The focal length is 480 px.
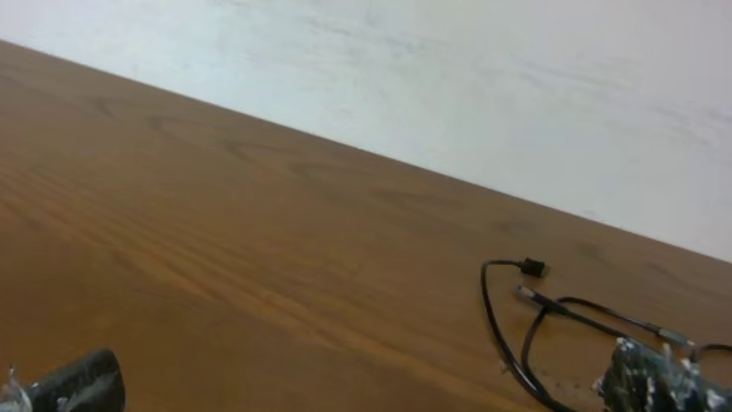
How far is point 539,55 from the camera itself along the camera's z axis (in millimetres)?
508

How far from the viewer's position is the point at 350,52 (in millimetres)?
566

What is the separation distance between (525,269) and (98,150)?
17.57 inches

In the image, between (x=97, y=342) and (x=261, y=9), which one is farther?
(x=261, y=9)

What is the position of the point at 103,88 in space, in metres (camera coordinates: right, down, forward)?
(-0.359, -0.161, 0.653)

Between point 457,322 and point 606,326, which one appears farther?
point 606,326

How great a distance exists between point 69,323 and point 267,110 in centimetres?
39.2

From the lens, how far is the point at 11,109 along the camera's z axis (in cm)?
54.7

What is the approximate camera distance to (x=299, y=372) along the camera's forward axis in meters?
0.301

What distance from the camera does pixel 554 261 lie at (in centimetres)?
47.6

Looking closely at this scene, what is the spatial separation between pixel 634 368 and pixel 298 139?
0.560 metres

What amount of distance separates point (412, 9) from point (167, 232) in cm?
34.4

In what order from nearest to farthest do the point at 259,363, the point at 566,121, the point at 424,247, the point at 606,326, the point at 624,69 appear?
the point at 259,363
the point at 606,326
the point at 424,247
the point at 624,69
the point at 566,121

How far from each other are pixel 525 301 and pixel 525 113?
8.70 inches

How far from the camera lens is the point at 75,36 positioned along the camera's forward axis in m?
0.688

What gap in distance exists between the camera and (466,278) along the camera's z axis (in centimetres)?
42.4

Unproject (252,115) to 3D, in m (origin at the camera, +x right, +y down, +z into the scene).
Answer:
(-0.152, -0.120, 0.643)

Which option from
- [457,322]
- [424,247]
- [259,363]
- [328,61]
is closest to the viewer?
[259,363]

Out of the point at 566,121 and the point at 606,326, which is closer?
the point at 606,326

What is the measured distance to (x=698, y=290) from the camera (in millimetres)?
478

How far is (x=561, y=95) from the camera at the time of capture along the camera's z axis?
516 mm

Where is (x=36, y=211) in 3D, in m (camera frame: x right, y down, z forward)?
(-0.274, 0.005, 0.391)

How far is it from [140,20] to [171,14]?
5.4 cm
